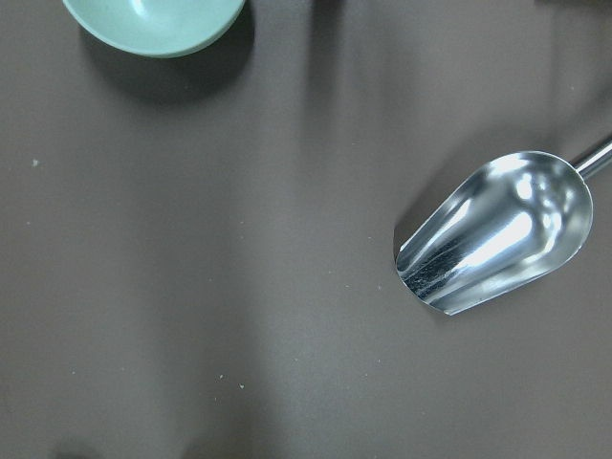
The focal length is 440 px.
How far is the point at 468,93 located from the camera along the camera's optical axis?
359mm

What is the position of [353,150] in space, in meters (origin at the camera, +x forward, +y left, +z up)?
(0.361, -0.038, 0.063)

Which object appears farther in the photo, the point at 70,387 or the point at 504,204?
the point at 70,387

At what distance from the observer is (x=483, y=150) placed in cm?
36.4

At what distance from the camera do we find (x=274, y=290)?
0.370 m

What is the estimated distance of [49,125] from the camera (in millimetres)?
352

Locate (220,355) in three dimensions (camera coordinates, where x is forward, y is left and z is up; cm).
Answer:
(37.4, 7.3, -10.8)

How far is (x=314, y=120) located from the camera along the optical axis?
358 mm

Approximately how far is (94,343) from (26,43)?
0.247 meters

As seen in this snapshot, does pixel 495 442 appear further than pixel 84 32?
Yes

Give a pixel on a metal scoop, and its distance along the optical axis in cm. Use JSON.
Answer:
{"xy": [497, 235], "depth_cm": 34.7}

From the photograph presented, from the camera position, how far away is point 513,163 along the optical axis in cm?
33.5

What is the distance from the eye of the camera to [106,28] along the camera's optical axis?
0.307 meters

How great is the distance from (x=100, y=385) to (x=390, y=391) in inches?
9.72

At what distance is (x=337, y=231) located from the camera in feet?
1.205

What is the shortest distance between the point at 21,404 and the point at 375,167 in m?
0.359

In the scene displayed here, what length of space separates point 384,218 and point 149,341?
0.730 ft

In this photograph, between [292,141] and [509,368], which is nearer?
[292,141]
